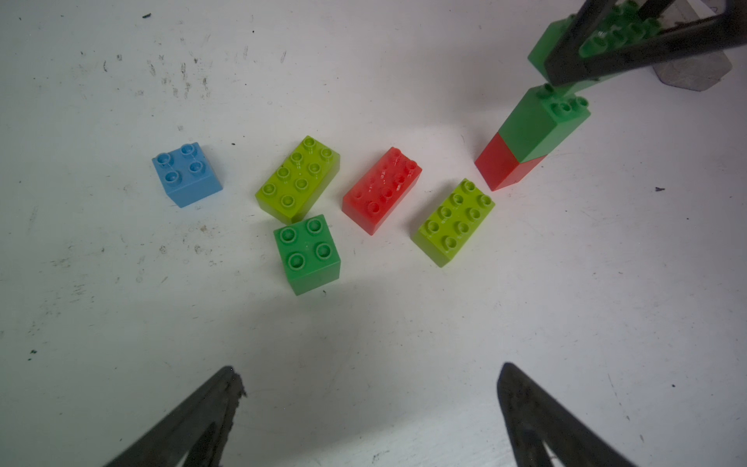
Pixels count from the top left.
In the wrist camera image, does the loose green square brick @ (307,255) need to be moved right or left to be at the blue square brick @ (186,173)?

left

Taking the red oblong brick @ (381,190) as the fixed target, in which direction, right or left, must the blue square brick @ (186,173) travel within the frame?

right

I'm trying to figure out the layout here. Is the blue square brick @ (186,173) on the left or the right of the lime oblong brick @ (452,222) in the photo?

left

